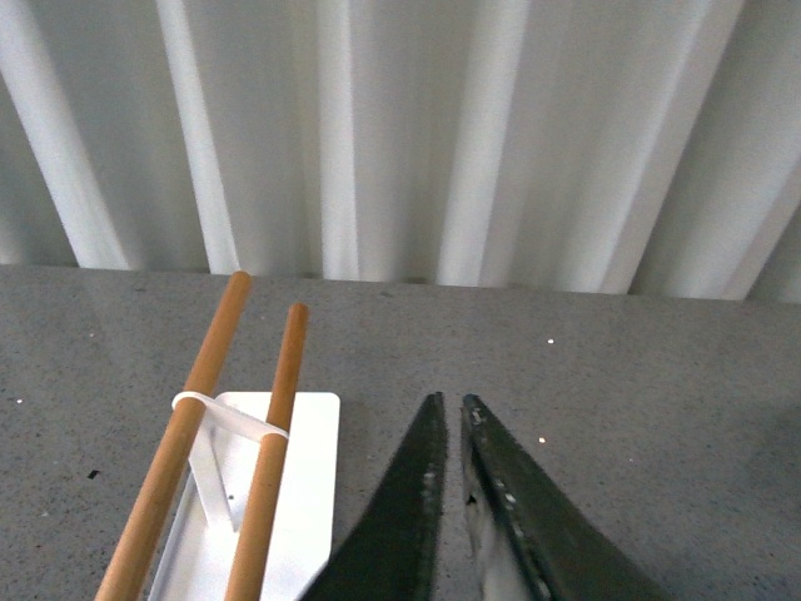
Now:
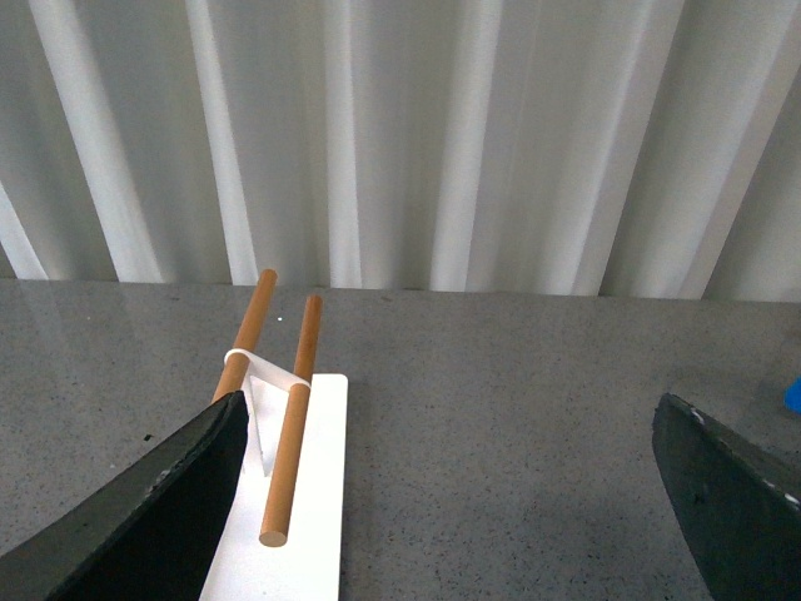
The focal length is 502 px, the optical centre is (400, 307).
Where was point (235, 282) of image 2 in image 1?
[213, 270]
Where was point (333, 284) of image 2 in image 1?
[326, 275]
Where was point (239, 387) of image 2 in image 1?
[189, 449]
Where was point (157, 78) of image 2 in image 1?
[111, 23]
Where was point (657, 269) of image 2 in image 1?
[699, 267]
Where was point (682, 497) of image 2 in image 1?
on the gripper
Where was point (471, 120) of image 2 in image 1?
[495, 86]
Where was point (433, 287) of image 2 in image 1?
[441, 280]
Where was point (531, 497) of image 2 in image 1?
hidden
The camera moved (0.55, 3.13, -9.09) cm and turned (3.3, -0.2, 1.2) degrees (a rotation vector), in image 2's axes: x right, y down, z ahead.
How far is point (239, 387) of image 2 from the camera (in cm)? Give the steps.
In image 1: (189, 449)
Lens distortion: small
Corrected for the turn = (189, 449) rotated by (-3.3, 0.2, -1.2) degrees = (191, 485)
Disparity in y = 485 - 387 = 98 px
Pixels from centre = 485 - 307 = 178 px
Depth = (focal length · move down - pixels from centre · move ahead) / disparity = (502 · 3.13 - 178 · (-9.09)) / 98 = (1571.26 - (-1618.02)) / 98 = 3189.28 / 98 = 32.5 cm
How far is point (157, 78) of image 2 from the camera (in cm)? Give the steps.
In image 1: (111, 23)
Lens distortion: small
Corrected for the turn = (111, 23) rotated by (-3.3, 0.2, -1.2) degrees = (116, 66)
Disparity in x = 116 - 157 = -41 px
Pixels from centre = 116 - 400 = -284 px
Depth = (focal length · move right - pixels from centre · move ahead) / disparity = (502 · 0.55 - (-284) · (-9.09)) / (-41) = (276.1 - 2581.56) / (-41) = -2305.46 / (-41) = 56.2 cm
